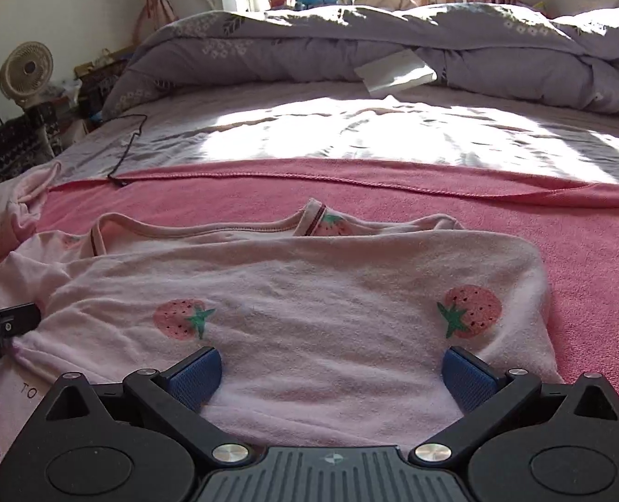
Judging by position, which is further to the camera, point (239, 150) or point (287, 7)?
point (287, 7)

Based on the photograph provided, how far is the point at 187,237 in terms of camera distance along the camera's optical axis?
0.796 ft

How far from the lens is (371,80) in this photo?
61.9cm

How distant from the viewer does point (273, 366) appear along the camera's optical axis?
5.50 inches

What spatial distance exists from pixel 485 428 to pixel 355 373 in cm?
7.7

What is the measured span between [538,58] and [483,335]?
2.482 feet

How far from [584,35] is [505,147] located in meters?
0.567

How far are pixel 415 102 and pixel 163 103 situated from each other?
0.643 m

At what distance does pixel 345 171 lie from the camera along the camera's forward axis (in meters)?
0.318

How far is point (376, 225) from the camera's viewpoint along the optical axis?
22.1 cm

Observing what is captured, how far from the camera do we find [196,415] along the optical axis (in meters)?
0.069

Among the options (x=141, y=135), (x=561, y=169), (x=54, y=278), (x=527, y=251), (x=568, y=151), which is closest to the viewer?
(x=527, y=251)

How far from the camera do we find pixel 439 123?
448 millimetres

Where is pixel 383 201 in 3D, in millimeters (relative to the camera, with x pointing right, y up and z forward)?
(58, 40, 270)

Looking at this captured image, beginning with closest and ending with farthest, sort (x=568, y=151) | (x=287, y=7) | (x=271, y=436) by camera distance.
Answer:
(x=271, y=436)
(x=568, y=151)
(x=287, y=7)

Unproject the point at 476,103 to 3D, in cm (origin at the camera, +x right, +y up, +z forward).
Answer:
(30.8, 28.4, 55.5)

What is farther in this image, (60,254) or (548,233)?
(60,254)

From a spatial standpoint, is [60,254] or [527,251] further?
[60,254]

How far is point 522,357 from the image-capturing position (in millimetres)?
119

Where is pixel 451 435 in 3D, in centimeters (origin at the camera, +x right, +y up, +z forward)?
(2.8, -3.7, 5.9)

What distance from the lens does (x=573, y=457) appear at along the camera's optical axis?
0.132 feet

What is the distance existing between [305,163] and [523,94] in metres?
0.588

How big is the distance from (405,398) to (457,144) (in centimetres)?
35.1
